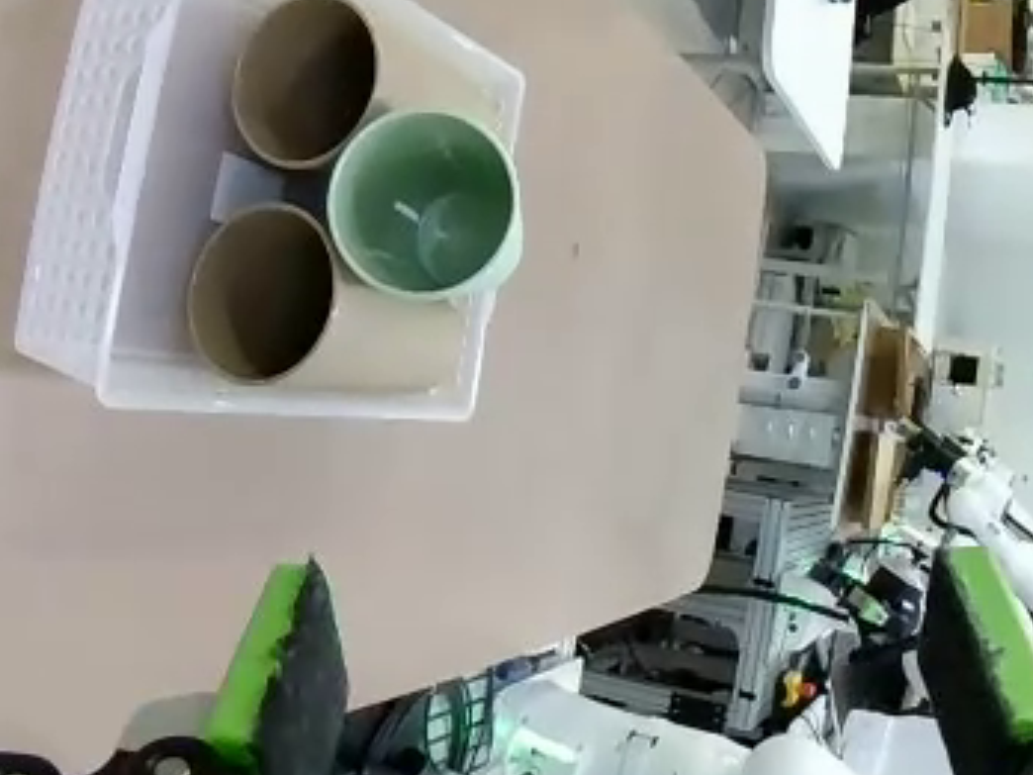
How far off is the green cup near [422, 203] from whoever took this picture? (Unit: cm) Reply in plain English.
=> In this image, the depth of the green cup near [422, 203] is roughly 52.1cm.
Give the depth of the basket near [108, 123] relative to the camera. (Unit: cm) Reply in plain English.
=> The estimated depth of the basket near [108, 123] from the camera is 41.0cm.
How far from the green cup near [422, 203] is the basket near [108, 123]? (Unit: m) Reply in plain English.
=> The direct distance between the basket near [108, 123] and the green cup near [422, 203] works out to 0.163m.
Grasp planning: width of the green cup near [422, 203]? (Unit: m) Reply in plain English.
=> For the green cup near [422, 203], the width is 0.087m.
